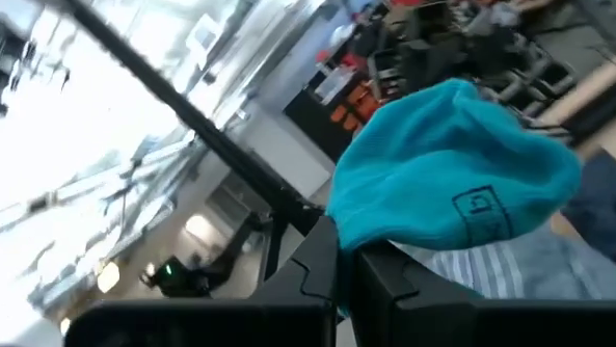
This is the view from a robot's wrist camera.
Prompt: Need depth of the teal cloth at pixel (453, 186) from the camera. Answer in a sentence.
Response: The z-distance from the camera to the teal cloth at pixel (453, 186) is 9.5 centimeters.

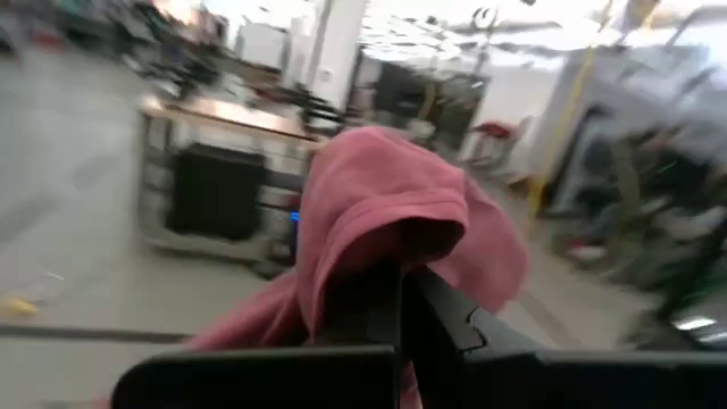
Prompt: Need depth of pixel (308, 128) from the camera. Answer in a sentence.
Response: The z-distance from the camera to pixel (308, 128) is 218.3 centimeters.

